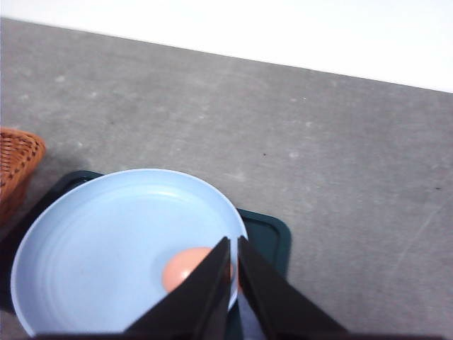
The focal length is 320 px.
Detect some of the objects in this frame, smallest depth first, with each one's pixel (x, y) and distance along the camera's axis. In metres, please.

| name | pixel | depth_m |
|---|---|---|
| orange round object | [178, 269] | 0.258 |
| light blue plate | [95, 261] | 0.296 |
| brown wicker basket | [21, 151] | 0.336 |
| black tray | [270, 236] | 0.336 |

